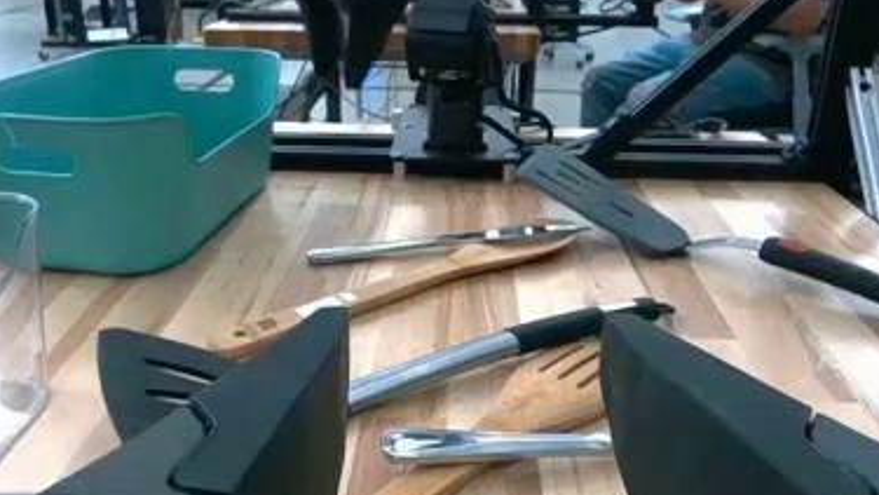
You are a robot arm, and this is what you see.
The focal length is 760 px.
Input: In the camera image, which one lacks the other on its left side: the silvery metal handle at (411, 444) or the brown wooden slotted spatula at (552, 392)?
(A) the silvery metal handle
(B) the brown wooden slotted spatula
Output: A
Input: Which way, leftward or rightward in the camera's view, must the brown wooden slotted spatula at (552, 392) be slid to knock into the silvery metal handle at (411, 444)?
(A) leftward
(B) rightward
Output: A
